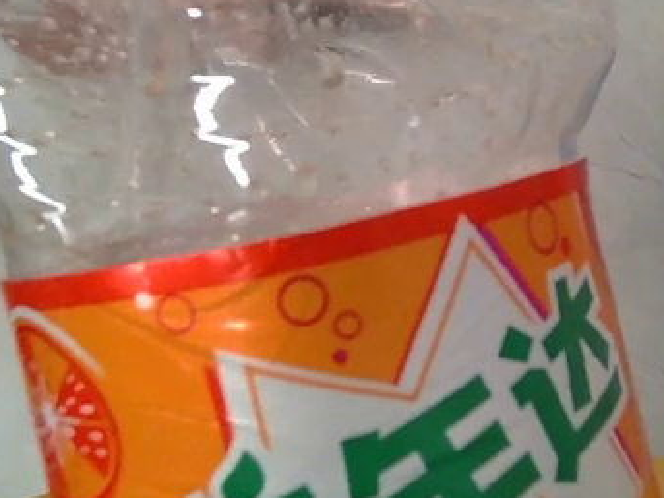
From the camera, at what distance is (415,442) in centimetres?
4.6

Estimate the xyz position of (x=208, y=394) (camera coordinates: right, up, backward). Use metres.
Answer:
(-0.007, -0.008, -0.046)

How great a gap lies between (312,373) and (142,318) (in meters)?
0.011

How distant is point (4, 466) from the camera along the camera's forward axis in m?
0.254

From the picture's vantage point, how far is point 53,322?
5.0 centimetres

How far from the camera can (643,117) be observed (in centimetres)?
21.8

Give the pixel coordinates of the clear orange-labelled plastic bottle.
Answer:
(287,130)

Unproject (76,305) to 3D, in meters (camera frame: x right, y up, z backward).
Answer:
(-0.015, -0.003, -0.048)

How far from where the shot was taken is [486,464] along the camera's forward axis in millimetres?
47

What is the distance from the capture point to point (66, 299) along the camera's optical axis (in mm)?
48

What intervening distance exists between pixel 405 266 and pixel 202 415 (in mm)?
15

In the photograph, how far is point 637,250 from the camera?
208mm

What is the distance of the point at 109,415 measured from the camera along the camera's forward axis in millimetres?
48
